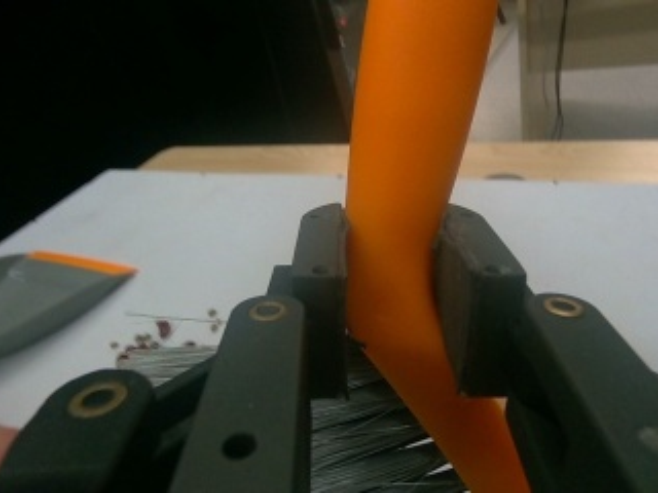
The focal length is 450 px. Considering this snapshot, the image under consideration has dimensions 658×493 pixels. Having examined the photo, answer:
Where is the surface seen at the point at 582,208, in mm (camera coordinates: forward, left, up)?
(310, -183, 27)

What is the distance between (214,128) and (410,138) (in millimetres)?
1355

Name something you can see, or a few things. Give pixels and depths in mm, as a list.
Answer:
- brush [414,155]: 81 mm
- grey dustpan [13,298]: 435 mm

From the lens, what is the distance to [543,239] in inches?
11.73

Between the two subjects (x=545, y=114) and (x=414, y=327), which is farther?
(x=545, y=114)

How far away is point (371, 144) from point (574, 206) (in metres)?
0.288

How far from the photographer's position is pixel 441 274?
3.51 inches

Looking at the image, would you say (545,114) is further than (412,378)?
Yes

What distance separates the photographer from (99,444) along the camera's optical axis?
0.052m

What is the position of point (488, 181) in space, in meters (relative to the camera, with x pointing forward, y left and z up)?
(0.370, -0.135, 0.055)

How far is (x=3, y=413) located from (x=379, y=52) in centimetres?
37.0

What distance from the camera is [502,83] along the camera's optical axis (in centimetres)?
218.8

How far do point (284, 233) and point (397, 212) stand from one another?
320 mm

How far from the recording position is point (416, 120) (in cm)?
7.9

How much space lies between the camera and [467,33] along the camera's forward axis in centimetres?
7.6

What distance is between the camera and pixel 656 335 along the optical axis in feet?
0.716

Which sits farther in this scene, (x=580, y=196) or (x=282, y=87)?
(x=282, y=87)

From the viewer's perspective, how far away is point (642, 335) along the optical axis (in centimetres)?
22.1
